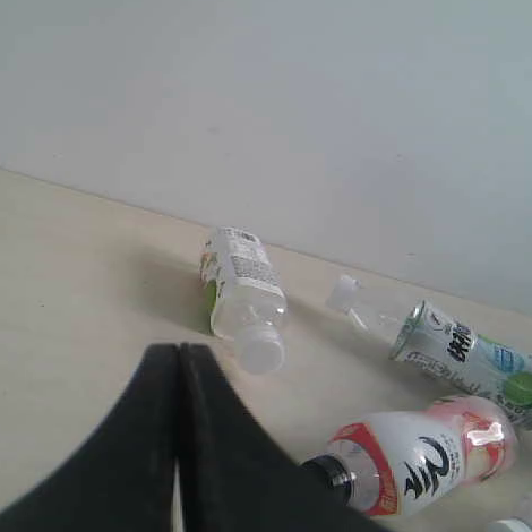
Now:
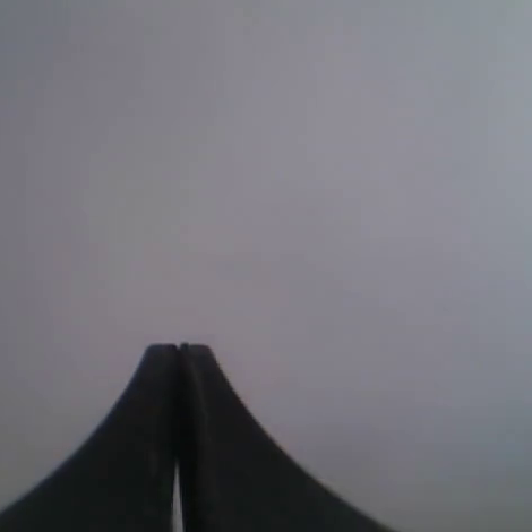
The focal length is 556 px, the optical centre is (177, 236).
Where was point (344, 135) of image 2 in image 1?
out of view
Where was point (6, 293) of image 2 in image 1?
out of view
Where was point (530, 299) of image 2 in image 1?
out of view
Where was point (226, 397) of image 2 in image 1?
on the gripper
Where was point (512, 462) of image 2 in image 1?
out of view
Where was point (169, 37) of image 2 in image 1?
out of view
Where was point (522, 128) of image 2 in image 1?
out of view
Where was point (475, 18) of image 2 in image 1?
out of view
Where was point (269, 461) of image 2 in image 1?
on the gripper
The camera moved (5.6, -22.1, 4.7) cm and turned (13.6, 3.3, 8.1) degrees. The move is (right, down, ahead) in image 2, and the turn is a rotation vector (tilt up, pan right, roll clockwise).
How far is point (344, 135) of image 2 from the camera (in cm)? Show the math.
Same point in image 1: out of view, so can't triangulate
Estimated depth ≈ 52.7 cm
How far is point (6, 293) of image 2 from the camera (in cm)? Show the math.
Same point in image 1: out of view, so can't triangulate
Estimated depth ≈ 53.5 cm
